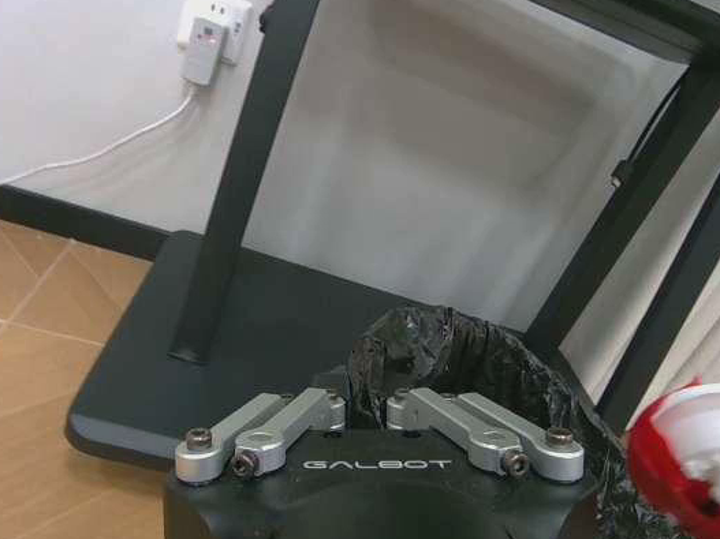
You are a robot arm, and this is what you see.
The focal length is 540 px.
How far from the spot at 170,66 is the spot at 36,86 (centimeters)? 19.8 cm
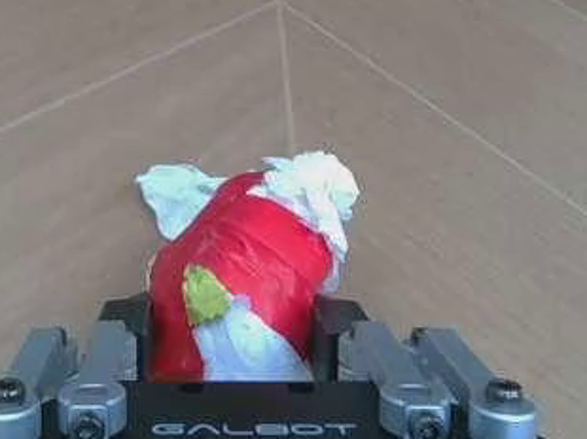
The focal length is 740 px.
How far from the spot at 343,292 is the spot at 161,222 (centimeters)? 6.7 cm
